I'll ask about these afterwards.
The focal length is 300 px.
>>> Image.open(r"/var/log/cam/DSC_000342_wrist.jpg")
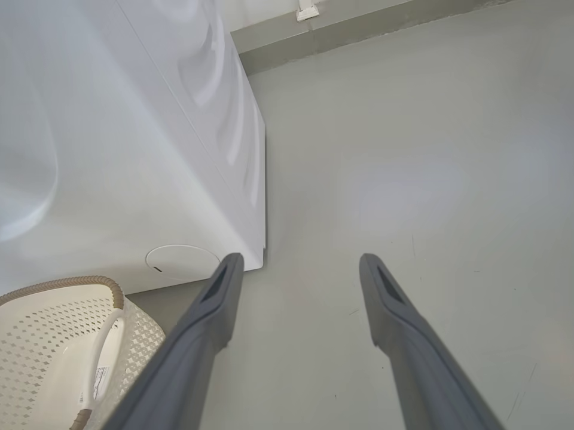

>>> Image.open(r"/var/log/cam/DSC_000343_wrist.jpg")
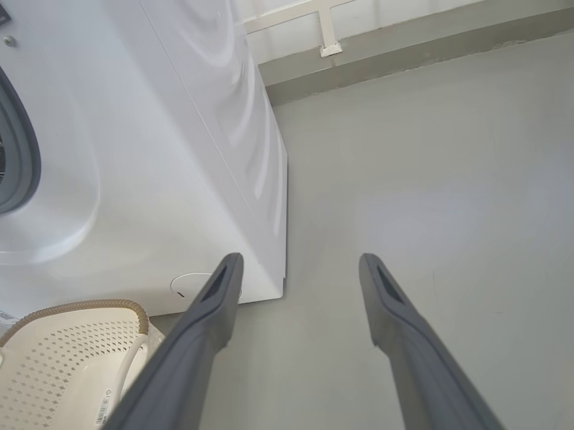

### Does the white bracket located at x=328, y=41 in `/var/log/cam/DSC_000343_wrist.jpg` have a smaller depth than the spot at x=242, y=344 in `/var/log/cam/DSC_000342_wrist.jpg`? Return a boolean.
false

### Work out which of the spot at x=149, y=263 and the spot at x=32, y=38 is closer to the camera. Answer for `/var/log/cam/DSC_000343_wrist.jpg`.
spot at x=32, y=38

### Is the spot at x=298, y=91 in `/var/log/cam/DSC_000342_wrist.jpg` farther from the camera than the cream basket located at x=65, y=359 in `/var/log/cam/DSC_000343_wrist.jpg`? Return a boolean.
true

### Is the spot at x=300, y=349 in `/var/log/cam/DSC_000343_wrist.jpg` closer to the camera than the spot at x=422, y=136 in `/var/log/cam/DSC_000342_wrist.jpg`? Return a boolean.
true

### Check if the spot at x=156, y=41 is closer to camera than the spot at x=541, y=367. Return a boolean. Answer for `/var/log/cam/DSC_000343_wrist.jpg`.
true

